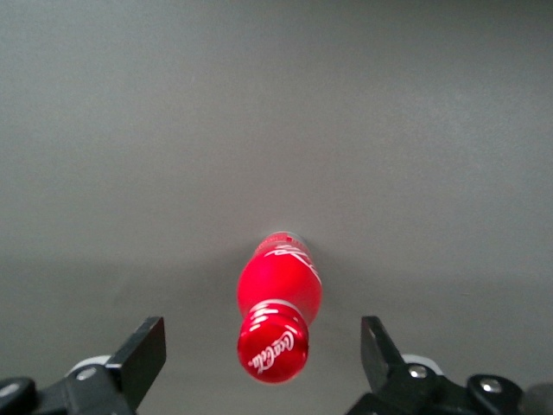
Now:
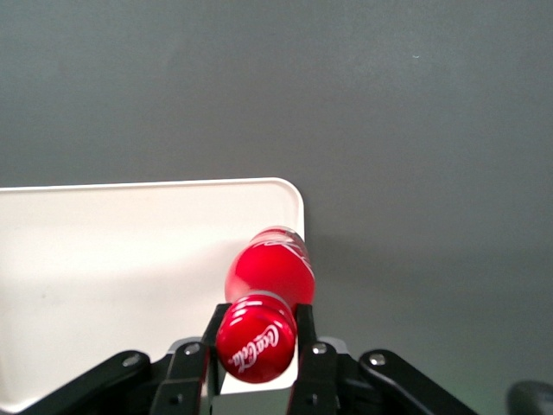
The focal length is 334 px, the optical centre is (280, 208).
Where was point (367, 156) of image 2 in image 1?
out of view
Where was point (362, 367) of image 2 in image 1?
on the gripper
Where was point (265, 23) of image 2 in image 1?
[459, 282]
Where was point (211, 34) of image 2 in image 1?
[396, 289]
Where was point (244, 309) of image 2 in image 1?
moved
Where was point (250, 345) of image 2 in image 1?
moved
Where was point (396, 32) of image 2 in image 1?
out of view
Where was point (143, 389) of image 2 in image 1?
on the gripper
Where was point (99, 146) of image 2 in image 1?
[250, 400]
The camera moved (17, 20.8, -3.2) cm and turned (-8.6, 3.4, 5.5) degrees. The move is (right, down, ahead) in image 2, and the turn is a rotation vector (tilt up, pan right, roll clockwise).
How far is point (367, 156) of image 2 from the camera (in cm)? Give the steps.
Same point in image 1: out of view, so can't triangulate
Depth ≈ 39.4 cm
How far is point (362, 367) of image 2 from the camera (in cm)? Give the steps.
Same point in image 1: it moves with the camera, so can't triangulate
Depth ≈ 10.2 cm
